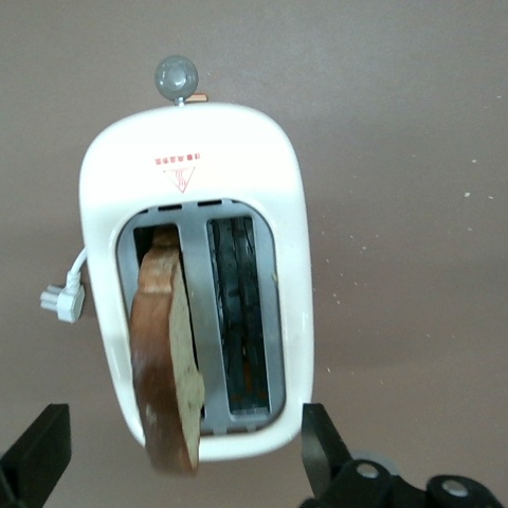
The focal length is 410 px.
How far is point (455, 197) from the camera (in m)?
0.374
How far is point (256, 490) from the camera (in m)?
0.468
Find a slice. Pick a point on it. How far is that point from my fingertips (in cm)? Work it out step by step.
Where the fingertips would meet: at (187, 413), depth ≈ 16.4 cm
Slice: at (168, 380), depth ≈ 17.5 cm
Forward = object depth - fingertip depth = 17.5 - 16.4 = 1.1 cm
Right of the fingertips ≈ -0.9 cm
Down from the fingertips ≈ -1.0 cm
Distance = sqrt(forward^2 + right^2 + down^2) = sqrt(1.1^2 + (-0.9)^2 + (-1.0)^2) = 1.7 cm
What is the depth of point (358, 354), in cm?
41.8
